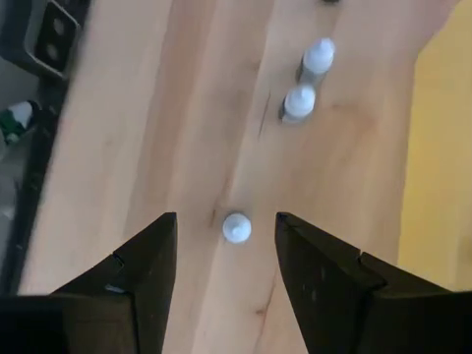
Input: How far must I push the gripper forward so the fingertips line up with the white-capped food coloring bottle at pixel [235, 228]?
Output: 8.4 centimetres
Input: Should the TCP slide left or right to align with the white-capped food coloring bottle at pixel [235, 228]?
Output: Right
